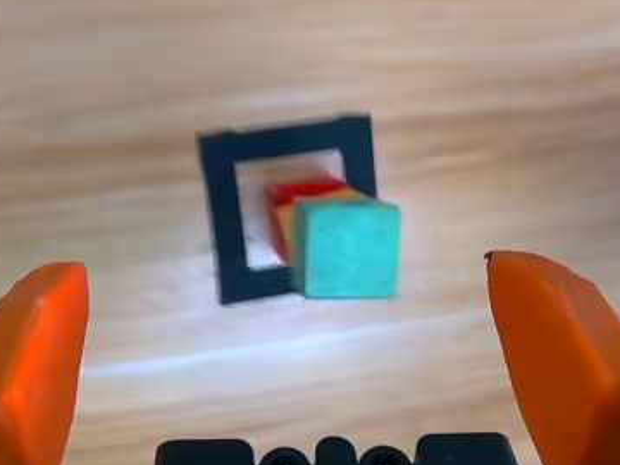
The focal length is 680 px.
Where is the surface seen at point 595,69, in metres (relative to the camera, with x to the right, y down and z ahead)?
(0.168, -0.097, 0.418)

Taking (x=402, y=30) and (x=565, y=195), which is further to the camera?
(x=565, y=195)

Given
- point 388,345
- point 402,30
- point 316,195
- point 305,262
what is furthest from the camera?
point 388,345

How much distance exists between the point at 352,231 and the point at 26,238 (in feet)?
0.64

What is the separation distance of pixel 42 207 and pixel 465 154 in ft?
0.82

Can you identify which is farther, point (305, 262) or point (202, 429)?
point (202, 429)

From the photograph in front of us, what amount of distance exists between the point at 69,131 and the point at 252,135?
103mm

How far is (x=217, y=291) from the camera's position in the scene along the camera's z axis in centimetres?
39.9

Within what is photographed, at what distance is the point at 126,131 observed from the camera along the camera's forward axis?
37.7 cm

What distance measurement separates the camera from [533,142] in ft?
1.37

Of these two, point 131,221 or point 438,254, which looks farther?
point 438,254

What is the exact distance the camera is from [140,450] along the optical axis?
405 mm

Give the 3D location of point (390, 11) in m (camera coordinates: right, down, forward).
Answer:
(0.045, -0.126, 0.392)

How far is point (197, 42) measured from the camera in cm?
37.6

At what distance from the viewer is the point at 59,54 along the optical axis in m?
0.36

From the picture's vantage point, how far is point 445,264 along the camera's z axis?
0.42m

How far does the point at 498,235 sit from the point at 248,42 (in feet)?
0.62

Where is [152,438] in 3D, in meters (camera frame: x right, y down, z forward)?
(-0.096, 0.126, 0.405)

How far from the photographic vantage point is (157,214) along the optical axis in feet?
1.27

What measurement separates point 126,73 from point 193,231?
9.7 centimetres

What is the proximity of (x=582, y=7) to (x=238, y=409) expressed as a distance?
314 mm

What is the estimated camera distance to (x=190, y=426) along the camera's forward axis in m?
0.41

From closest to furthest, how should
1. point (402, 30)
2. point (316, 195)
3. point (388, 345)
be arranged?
point (316, 195)
point (402, 30)
point (388, 345)
